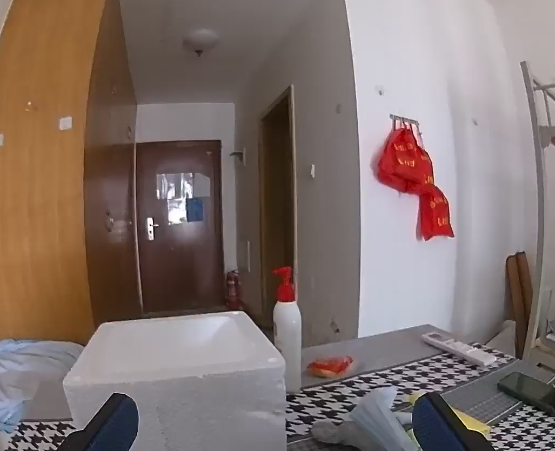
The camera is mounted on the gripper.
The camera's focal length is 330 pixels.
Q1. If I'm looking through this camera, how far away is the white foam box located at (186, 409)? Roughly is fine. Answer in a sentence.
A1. The estimated depth of the white foam box located at (186, 409) from the camera is 0.2 m.

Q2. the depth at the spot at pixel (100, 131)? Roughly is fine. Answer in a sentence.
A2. The spot at pixel (100, 131) lies at roughly 1.6 m from the camera.

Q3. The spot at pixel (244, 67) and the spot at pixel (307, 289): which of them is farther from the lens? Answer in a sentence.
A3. As for the spot at pixel (244, 67) and the spot at pixel (307, 289), the farther away is the spot at pixel (244, 67).

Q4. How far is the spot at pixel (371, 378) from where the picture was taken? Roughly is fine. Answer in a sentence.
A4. From the lens, the spot at pixel (371, 378) is about 0.5 m away.

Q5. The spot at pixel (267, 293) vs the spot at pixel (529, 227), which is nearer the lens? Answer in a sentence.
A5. Out of the spot at pixel (267, 293) and the spot at pixel (529, 227), closest to the camera is the spot at pixel (529, 227).

